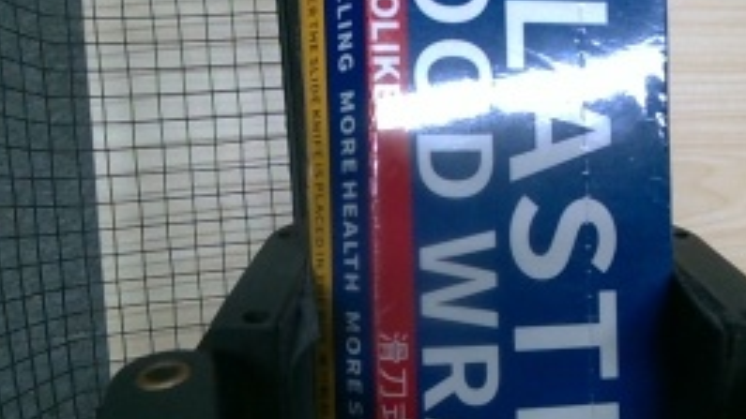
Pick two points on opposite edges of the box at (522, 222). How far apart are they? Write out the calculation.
True size: about 4.8 cm
Edges: (310, 227), (667, 219)
Apparent size = sqrt((667 - 310)^2 + (227 - 219)^2) = 357 px
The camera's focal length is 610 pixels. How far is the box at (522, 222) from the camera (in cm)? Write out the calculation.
Distance = focal length * true size / apparent size = 610 * 4.8 / 357 = 8.2 cm
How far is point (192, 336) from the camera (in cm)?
33.1
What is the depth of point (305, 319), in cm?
7.9
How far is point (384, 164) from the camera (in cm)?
7.8
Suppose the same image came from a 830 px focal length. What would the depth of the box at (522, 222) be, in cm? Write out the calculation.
Distance = focal length * true size / apparent size = 830 * 4.8 / 357 = 11.2 cm
